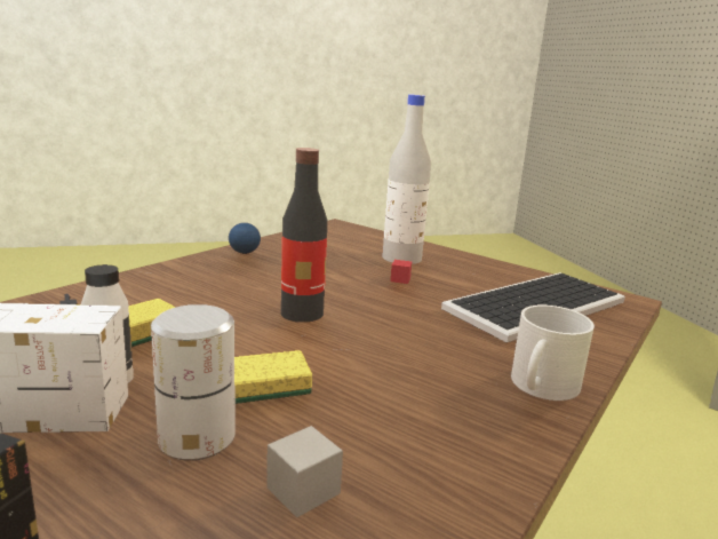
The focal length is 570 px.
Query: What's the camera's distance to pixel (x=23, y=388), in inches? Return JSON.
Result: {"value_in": 20.6}
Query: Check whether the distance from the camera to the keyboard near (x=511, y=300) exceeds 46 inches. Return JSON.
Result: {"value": false}
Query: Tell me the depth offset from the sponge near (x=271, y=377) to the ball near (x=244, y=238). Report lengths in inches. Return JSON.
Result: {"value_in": 16.6}
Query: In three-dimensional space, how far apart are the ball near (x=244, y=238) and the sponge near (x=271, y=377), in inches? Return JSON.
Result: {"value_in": 18.4}
